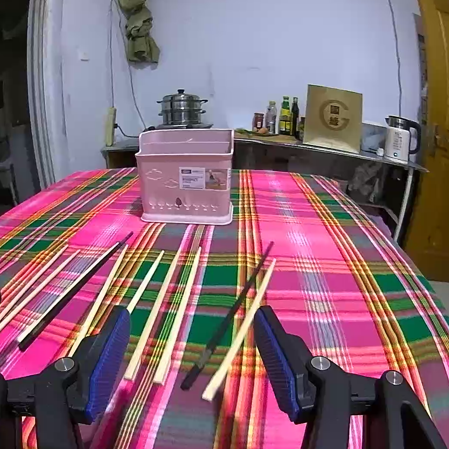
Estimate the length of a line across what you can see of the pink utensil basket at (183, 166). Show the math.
Actual size ≈ 13.9 cm
Edges: (139, 176), (231, 177)
Size in pixels = sqrt((231 - 139)^2 + (177 - 176)^2) = 92 px
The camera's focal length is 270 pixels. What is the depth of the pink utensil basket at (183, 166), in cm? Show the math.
Distance = focal length * actual size / size in pixels = 270 * 13.9 / 92 = 40.8 cm
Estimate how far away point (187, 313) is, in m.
0.239
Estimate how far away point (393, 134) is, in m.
0.942
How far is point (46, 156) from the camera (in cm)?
120.8
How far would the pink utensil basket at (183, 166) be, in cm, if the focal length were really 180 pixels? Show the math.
Distance = focal length * actual size / size in pixels = 180 * 13.9 / 92 = 27.2 cm
